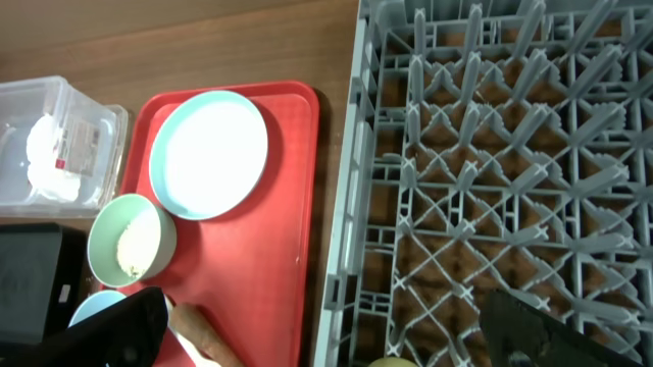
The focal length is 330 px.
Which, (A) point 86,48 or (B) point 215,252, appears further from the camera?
(A) point 86,48

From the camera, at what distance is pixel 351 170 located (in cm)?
30.7

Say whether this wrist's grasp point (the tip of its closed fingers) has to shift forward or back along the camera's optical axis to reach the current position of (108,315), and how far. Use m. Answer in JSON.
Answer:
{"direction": "back", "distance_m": 0.023}

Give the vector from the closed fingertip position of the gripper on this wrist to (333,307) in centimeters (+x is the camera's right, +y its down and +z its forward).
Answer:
(0.9, 7.3, 19.0)

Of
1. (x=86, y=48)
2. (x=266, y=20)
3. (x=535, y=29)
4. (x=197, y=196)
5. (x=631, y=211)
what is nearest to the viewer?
(x=631, y=211)

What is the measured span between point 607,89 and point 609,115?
0.102 meters

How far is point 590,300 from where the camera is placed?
0.285 m

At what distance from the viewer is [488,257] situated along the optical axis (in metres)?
0.334

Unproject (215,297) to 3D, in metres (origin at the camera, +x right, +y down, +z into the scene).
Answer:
(-0.134, 0.143, 0.413)

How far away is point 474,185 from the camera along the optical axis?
352 millimetres

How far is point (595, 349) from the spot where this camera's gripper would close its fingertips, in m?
0.061

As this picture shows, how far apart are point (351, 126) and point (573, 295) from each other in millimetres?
260

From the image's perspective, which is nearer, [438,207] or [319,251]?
[438,207]

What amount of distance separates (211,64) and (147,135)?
0.489 ft

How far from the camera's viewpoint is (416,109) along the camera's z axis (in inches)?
12.15

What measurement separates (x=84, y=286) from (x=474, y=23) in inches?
23.94

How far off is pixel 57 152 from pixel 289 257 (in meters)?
0.339

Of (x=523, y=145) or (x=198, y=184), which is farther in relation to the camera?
(x=198, y=184)

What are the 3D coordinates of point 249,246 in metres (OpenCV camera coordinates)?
(-0.093, 0.080, 0.417)

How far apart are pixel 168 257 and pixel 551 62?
497mm

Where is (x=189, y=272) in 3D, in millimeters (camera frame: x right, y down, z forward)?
(-175, 118, 432)

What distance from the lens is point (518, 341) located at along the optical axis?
3.06 inches

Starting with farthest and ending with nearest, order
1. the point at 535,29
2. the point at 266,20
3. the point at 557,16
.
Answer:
the point at 266,20 → the point at 557,16 → the point at 535,29

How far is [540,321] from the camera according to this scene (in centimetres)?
7.2

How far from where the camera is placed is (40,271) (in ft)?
1.674

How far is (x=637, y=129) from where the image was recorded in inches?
12.52

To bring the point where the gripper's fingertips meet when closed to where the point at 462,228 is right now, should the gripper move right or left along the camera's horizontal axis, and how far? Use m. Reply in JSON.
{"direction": "right", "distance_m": 0.135}
